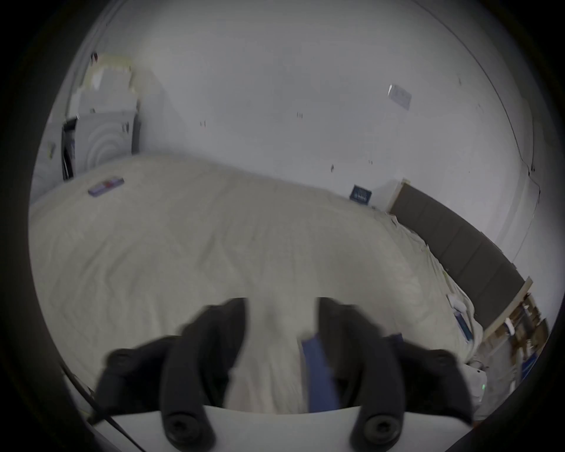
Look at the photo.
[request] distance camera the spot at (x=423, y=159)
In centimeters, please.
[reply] Roughly 104.0 centimeters from the viewpoint.
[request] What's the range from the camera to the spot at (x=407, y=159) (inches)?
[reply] I'd say 41.7 inches.
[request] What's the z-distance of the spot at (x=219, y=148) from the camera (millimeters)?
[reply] Maybe 1045 millimeters.
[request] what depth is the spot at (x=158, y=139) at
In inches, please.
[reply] 37.8 inches or so.
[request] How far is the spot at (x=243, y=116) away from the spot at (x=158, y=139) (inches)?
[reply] About 28.6 inches, straight-line.
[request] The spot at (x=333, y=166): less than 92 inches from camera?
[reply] yes
